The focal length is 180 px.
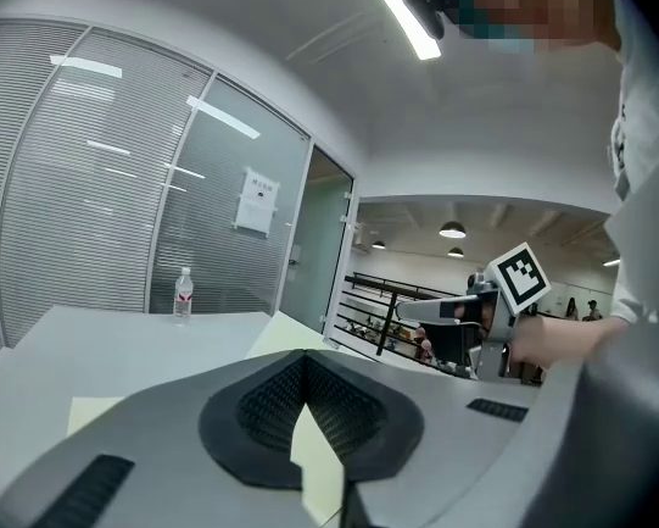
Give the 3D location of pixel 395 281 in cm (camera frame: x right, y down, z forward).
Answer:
(185.7, 48.1, 510.7)

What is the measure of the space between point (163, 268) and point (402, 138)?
2973 millimetres

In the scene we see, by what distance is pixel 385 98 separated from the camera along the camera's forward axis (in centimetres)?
201.5

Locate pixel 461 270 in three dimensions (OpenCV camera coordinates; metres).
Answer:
(3.797, 0.185, 4.821)

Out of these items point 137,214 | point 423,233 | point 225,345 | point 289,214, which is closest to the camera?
point 225,345

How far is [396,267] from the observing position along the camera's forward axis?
512.9cm

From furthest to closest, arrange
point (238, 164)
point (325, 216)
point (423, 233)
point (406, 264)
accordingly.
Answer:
point (406, 264), point (423, 233), point (325, 216), point (238, 164)

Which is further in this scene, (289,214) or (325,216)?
(325,216)

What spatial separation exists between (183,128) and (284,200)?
940 millimetres

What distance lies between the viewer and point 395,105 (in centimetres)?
209.8

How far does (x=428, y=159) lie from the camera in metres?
1.958

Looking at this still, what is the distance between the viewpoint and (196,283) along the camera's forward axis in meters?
1.043

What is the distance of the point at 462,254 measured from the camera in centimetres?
471.6

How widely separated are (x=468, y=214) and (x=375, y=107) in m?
2.982

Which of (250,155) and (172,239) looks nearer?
(172,239)

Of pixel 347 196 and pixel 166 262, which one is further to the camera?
pixel 347 196

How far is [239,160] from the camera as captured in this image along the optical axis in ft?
3.692

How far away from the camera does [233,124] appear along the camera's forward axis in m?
1.025

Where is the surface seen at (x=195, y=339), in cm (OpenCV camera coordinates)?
(-44.4, 26.1, 49.9)

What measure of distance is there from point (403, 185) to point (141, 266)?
2613mm

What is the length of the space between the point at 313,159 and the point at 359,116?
4.062 ft

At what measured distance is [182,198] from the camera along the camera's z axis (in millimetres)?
883

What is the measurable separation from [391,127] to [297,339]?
3029mm
